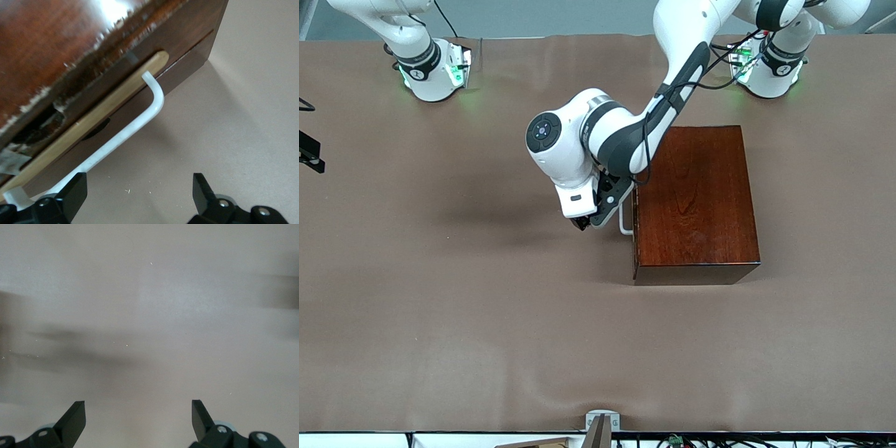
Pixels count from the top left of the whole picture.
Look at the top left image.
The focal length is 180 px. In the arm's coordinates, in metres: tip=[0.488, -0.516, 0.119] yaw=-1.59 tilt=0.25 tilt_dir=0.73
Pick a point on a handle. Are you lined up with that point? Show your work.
Handle: at (135, 123)
Where the gripper would land: (158, 159)
Offset right in the picture ≈ 0.004 m
Offset up in the picture ≈ 0.052 m
Picture right, in the arm's axes = (cos(yaw), sin(yaw)) = (cos(-1.59), sin(-1.59)) = (-0.019, -1.000)
Picture up, in the arm's axes = (-sin(yaw), cos(yaw)) = (1.000, -0.019)
Move = offset right × picture right + offset up × picture up = 0.004 × (-0.019, -1.000) + 0.052 × (1.000, -0.019) = (0.052, -0.005) m
New position = tip + move = (0.488, -0.516) + (0.052, -0.005) = (0.540, -0.521) m
Length of the move = √(0.052² + (-0.005)²) = 0.052 m
Lined up (within 0.02 m)? 0.052 ≥ 0.02, so no
